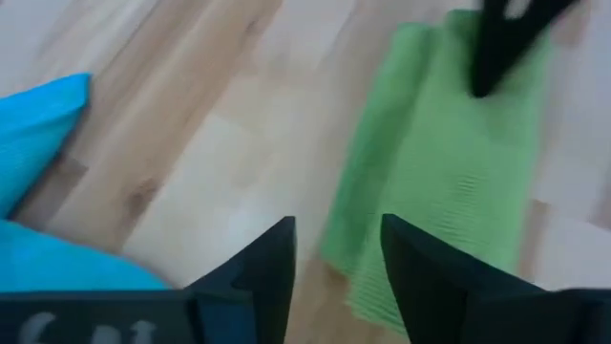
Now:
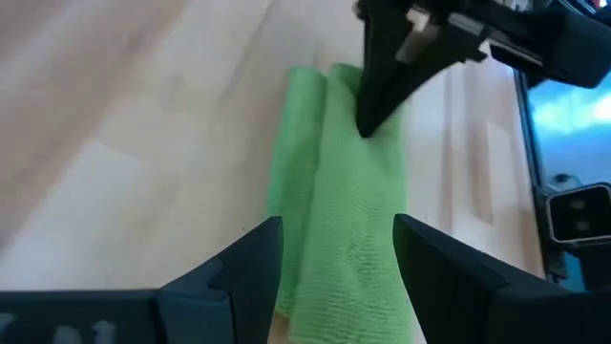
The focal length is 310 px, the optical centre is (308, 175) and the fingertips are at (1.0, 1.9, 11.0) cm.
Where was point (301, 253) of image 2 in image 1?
[373, 218]
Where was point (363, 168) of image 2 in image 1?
[465, 133]
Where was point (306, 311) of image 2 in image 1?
[365, 280]
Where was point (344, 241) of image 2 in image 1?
[419, 215]
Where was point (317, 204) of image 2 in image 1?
[396, 174]
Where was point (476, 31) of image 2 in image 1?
out of view
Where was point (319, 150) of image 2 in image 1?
[412, 114]
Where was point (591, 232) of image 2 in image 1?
out of view
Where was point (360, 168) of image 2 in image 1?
[460, 133]
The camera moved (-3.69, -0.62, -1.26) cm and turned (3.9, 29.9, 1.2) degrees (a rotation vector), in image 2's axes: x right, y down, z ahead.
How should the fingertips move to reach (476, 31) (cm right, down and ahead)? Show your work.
Same point in image 1: out of view, so can't triangulate
Depth by eye ≈ 16.9 cm
Right of the camera ≈ 9.3 cm
Down from the camera ≈ -8.0 cm
Offset = (right, down, depth) - fingertips = (9.3, -8.0, 16.9) - (1.0, 1.9, 11.0) = (8.3, -9.9, 5.9) cm
Between the fingers? no
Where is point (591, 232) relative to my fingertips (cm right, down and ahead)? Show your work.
Same point in image 1: out of view, so can't triangulate
Depth by eye ≈ 23.1 cm
Right of the camera ≈ 21.4 cm
Down from the camera ≈ 4.3 cm
Offset = (right, down, depth) - fingertips = (21.4, 4.3, 23.1) - (1.0, 1.9, 11.0) = (20.4, 2.4, 12.1) cm
Between the fingers? no
